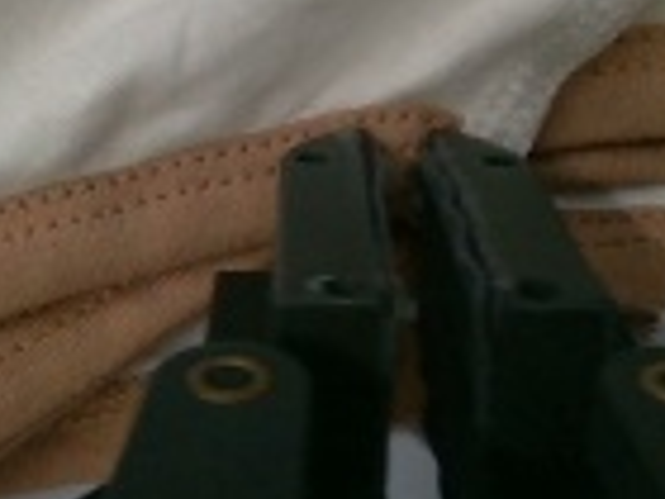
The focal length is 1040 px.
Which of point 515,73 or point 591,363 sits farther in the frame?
point 515,73

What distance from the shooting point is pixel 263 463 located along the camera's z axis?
0.06m

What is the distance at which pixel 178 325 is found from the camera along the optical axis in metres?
0.10

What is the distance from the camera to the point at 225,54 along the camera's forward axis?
0.314ft

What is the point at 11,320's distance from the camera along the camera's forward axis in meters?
0.10

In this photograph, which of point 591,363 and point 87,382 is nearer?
point 591,363

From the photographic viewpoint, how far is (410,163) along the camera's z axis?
0.09 metres

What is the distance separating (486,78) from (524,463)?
0.04 m

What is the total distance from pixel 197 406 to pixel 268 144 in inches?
1.36

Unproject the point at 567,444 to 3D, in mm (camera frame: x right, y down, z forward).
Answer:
(16, 13, 74)

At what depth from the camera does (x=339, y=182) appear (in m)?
0.09

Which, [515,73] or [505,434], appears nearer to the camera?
[505,434]

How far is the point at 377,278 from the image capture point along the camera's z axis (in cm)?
7.7

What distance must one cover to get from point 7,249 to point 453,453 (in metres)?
0.04

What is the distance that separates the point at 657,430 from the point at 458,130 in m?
0.04

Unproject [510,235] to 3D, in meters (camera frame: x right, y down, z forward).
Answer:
(0.013, -0.001, 0.079)

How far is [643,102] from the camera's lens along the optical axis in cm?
9.2

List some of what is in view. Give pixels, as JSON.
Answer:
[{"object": "tan band", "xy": [2, 259]}]
